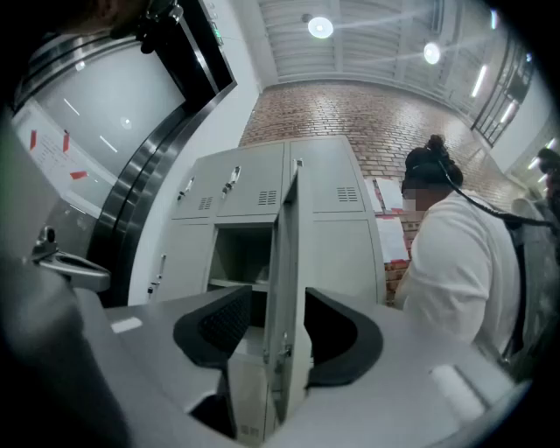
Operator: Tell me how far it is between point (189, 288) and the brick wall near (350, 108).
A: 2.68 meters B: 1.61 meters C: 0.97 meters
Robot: A
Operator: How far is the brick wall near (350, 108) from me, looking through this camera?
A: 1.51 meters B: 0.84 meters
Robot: A
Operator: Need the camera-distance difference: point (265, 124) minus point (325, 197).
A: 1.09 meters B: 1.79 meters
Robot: A
